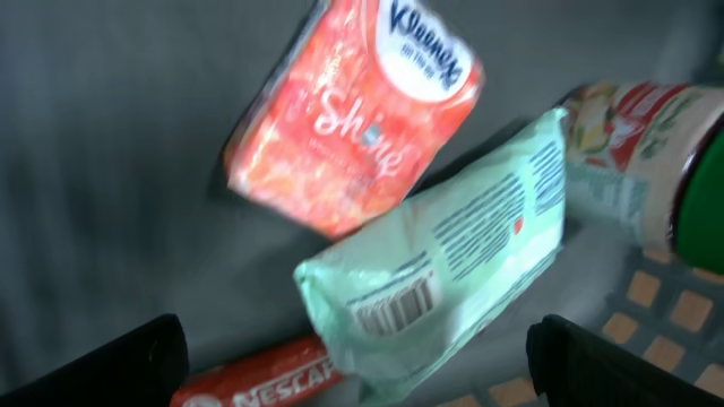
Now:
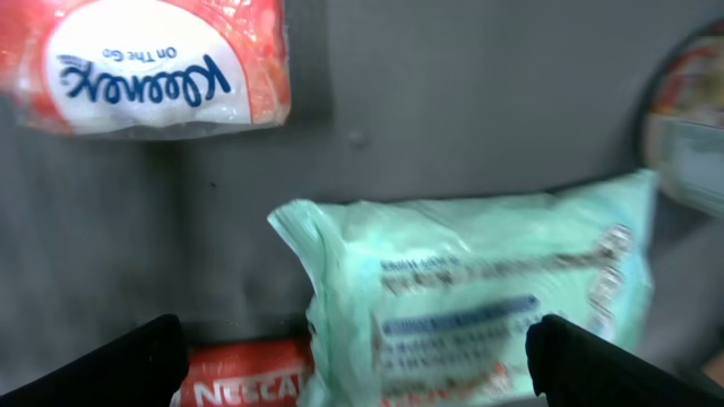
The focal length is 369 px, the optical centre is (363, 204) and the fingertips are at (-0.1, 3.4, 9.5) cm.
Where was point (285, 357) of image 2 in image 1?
[307, 353]
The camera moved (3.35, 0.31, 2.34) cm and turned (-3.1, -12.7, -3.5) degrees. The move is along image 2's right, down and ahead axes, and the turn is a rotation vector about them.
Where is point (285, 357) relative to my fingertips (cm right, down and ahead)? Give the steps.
In image 1: (307, 353)
Lens distortion: small
Corrected for the turn = (307, 353) rotated by (3.1, 12.7, 3.5) degrees = (381, 328)
Parallax in x = 381 - 285 = 96 px
Pixels from centre = 381 - 363 = 18 px
Depth = (focal length × move right - pixels from centre × move ahead) / parallax = (369 × 3.35 - 18 × 2.34) / 96 = (1236.15 - 42.12) / 96 = 1194.03 / 96 = 12.4 cm
Right of the camera = (x - centre x) × depth / focal length = (285 - 363) × 12.4 / 369 = -2.6 cm
Down from the camera = (y - centre y) × depth / focal length = (357 - 204) × 12.4 / 369 = 5.1 cm
Offset = (right, down, depth) - fingertips = (-2.6, 5.1, 12.4) - (-0.1, 3.4, 9.5) = (-2.5, 1.7, 2.9) cm
If I closed now, would that point be between the fingertips? no
